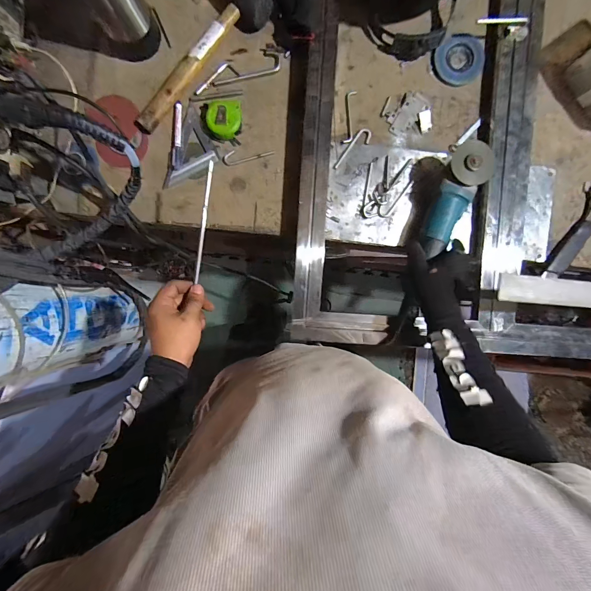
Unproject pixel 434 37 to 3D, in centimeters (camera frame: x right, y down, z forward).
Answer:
(24.8, -46.2, 55.3)

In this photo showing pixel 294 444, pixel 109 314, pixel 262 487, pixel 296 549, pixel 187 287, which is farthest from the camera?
pixel 109 314

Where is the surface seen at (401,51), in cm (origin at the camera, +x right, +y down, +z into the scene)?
(19.6, -45.2, 57.4)

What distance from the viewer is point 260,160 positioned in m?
0.608

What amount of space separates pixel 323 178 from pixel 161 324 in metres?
0.388

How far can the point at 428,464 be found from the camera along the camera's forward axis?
210 millimetres

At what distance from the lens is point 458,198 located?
1.791 feet

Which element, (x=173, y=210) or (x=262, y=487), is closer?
(x=262, y=487)

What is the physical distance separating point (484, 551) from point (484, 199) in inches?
22.79

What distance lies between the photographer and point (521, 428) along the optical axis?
0.385 metres

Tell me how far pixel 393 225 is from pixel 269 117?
32.4 centimetres

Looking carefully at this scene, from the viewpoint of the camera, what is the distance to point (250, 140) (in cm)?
60.7

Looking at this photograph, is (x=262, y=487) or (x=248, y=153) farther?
(x=248, y=153)

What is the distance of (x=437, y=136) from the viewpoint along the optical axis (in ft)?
1.965

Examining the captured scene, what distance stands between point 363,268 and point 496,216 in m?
0.775

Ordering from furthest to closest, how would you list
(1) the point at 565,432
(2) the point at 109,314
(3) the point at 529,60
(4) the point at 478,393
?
1. (1) the point at 565,432
2. (2) the point at 109,314
3. (3) the point at 529,60
4. (4) the point at 478,393

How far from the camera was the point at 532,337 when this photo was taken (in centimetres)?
60.1

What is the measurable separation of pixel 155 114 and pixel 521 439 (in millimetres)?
780

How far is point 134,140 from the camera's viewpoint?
0.594 metres

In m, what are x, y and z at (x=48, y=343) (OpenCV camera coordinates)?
(-0.492, 0.094, 0.615)

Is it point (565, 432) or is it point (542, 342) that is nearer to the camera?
point (542, 342)

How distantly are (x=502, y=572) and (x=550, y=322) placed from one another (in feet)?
5.215

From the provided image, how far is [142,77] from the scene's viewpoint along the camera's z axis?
1.988ft
